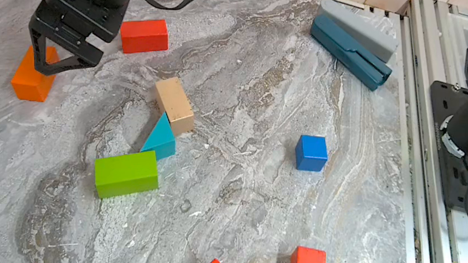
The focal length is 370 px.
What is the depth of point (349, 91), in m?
0.54
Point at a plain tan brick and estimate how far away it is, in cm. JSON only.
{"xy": [174, 105], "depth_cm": 43.7}
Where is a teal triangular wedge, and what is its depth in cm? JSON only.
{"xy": [160, 138], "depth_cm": 40.6}
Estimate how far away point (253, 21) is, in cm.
59.2
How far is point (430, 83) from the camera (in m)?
0.58
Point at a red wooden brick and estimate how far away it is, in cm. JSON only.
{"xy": [144, 36], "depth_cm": 49.2}
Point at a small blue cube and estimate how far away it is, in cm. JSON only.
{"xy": [310, 152], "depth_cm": 43.1}
